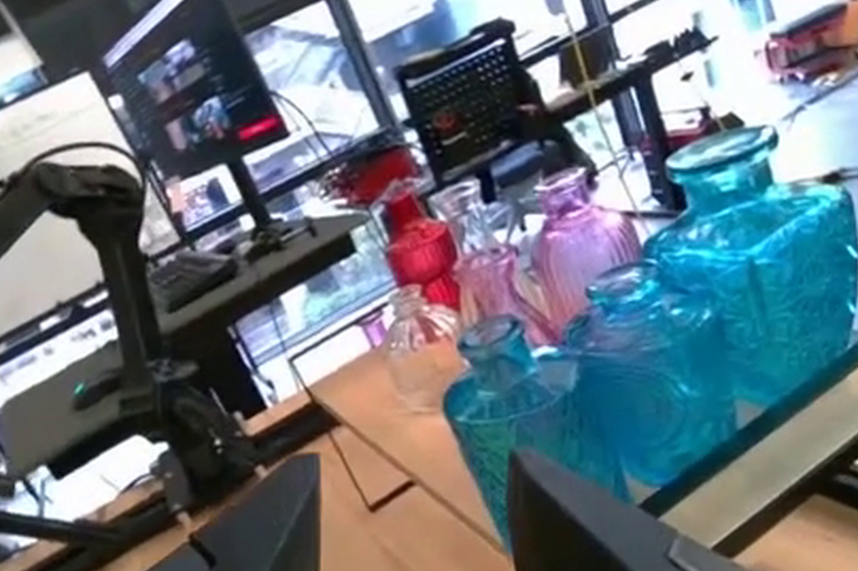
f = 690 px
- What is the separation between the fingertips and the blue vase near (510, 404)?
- About 18.2 centimetres
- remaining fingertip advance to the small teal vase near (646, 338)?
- About 17.4 centimetres
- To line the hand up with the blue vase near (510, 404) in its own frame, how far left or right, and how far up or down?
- Right 5.4 centimetres, down 6.0 centimetres
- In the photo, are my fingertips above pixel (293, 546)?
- Yes
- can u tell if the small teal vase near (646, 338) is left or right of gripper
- Right
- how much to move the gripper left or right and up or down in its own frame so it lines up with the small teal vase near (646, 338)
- Right 11.0 centimetres, down 3.5 centimetres
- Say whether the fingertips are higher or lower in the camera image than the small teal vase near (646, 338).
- Lower
